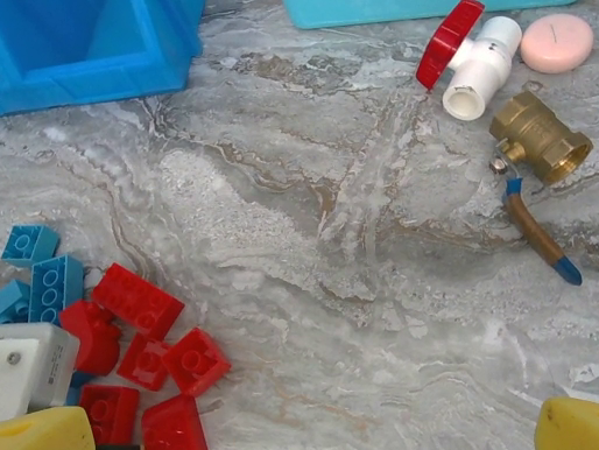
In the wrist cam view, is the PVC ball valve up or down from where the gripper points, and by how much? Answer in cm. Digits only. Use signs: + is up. 5.7
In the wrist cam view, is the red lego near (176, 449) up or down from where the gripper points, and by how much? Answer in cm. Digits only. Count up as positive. -15.6
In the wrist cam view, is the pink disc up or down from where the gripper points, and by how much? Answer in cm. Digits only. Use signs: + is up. 7.0
